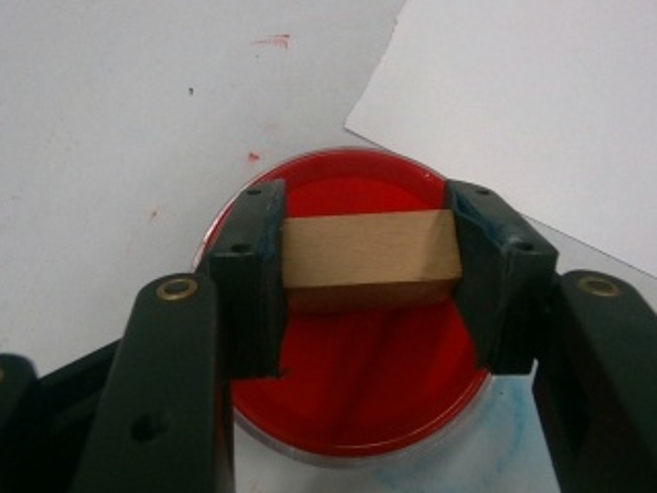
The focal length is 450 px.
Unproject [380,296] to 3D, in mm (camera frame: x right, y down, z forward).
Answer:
(11, 10, 90)

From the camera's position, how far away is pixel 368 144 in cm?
13.6

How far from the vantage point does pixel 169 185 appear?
0.446 ft

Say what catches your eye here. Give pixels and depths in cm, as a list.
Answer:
- red dish (358,401): 10.3 cm
- wooden block (368,255): 8.3 cm

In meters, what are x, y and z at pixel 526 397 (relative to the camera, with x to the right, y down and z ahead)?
(0.051, 0.039, 0.114)

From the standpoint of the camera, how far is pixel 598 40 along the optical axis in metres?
0.143

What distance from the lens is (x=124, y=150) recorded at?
0.140 metres

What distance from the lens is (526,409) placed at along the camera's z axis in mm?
113

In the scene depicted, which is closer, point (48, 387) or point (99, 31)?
point (48, 387)

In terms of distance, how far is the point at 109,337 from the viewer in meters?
0.124

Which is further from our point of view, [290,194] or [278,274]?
[290,194]

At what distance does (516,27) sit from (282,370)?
5.19 inches

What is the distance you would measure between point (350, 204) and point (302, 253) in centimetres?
3.8

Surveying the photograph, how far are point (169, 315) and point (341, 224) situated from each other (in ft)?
0.115

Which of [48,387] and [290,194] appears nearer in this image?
[48,387]

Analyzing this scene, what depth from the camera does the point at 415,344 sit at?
0.349 ft

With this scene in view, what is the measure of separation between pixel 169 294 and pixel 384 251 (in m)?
0.038

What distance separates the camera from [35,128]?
14.4 centimetres
